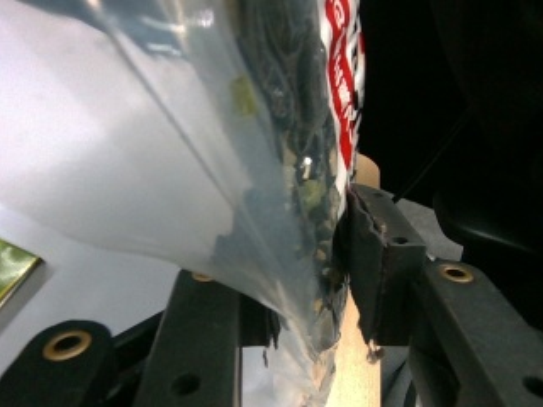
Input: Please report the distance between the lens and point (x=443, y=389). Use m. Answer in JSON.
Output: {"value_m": 0.06}
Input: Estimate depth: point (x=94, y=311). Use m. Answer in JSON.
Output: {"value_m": 0.20}
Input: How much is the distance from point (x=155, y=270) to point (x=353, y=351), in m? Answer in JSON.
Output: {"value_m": 0.14}
